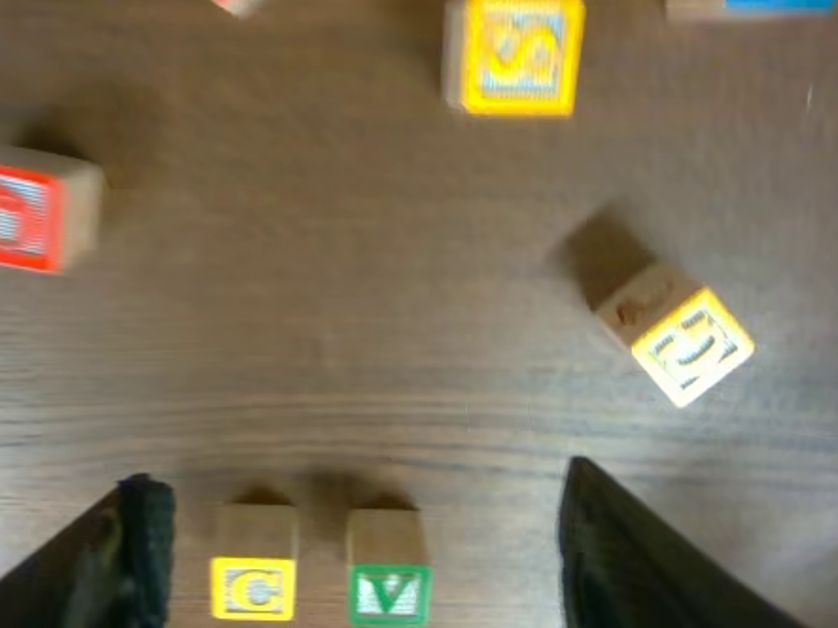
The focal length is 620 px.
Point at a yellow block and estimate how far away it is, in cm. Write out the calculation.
Position in the image: (254, 583)
Opposite edges: (212, 590), (294, 590)
Apparent span = 294 - 212 = 82 px
Actual span ≈ 2.9 cm
Depth = focal length · actual span / apparent span = 620 · 2.9 / 82 = 21.9 cm
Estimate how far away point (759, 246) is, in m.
0.212
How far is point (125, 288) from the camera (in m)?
0.214
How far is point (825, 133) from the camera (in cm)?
20.1
